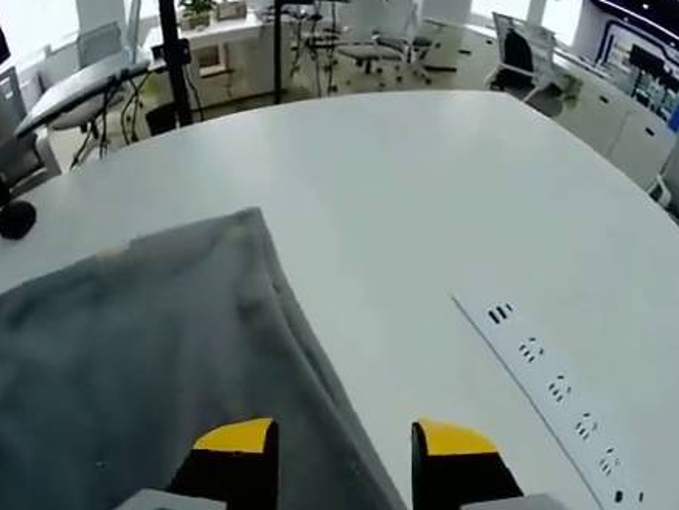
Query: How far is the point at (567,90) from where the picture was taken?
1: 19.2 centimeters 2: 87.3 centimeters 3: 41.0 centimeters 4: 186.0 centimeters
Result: 4: 186.0 centimeters
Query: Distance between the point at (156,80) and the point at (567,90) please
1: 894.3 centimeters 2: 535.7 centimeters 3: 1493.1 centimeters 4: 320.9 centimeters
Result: 4: 320.9 centimeters
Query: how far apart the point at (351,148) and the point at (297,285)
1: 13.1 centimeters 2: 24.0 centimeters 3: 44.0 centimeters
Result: 2: 24.0 centimeters
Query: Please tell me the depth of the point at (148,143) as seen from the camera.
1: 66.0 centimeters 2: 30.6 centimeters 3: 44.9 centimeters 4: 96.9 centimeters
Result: 3: 44.9 centimeters
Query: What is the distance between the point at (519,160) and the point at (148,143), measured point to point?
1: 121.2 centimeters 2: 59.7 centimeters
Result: 2: 59.7 centimeters
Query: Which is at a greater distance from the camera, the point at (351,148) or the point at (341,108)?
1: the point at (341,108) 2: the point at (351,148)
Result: 1: the point at (341,108)
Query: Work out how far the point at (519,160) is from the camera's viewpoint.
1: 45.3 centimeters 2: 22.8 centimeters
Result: 1: 45.3 centimeters
